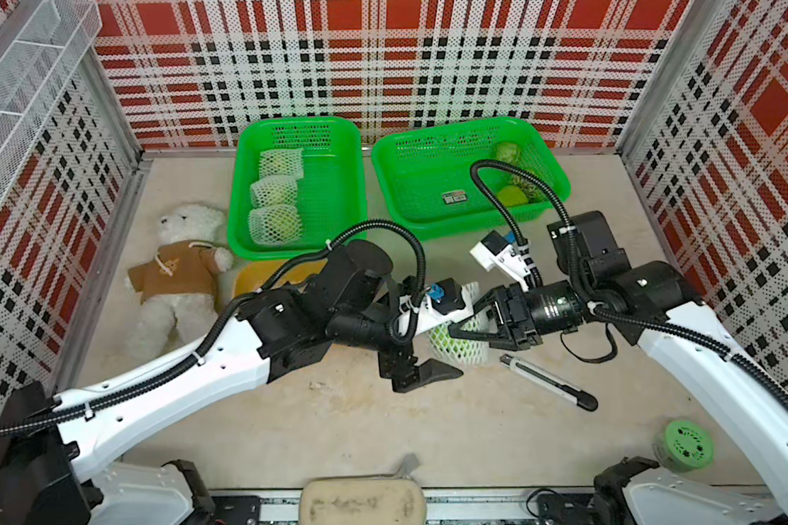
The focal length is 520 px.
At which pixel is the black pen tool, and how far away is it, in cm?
(581, 397), 85.9 cm
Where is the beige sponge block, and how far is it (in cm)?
(337, 509), 72.5 cm
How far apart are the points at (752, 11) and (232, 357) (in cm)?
99.7
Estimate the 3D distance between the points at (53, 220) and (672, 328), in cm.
98.7
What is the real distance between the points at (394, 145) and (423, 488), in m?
0.66
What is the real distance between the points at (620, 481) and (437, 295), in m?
0.35
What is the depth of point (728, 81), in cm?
93.7
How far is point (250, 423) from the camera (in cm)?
84.4
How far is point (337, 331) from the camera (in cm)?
58.1
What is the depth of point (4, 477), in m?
0.44
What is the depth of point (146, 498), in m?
0.56
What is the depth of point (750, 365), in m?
0.46
